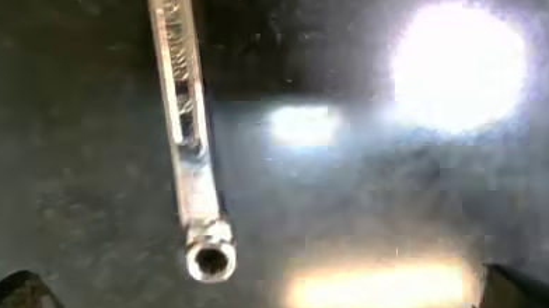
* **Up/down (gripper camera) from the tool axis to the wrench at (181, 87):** Up
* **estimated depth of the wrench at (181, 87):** 16 centimetres
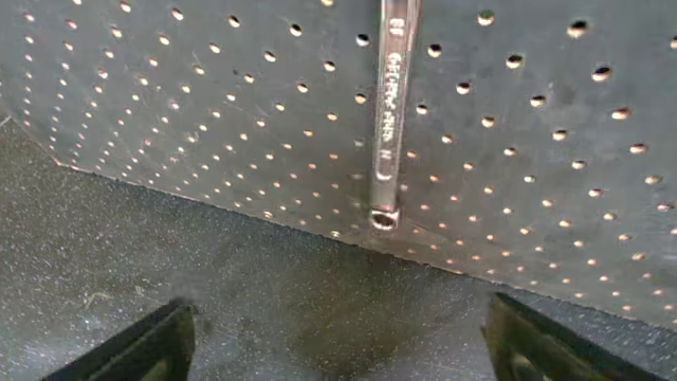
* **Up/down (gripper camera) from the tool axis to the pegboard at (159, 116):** Up
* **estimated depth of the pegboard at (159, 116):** 20 centimetres
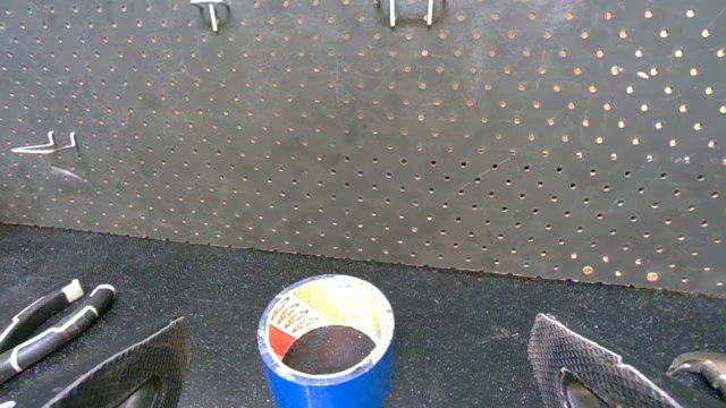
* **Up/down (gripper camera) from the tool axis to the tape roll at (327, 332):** Down
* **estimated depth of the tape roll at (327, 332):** 30 centimetres
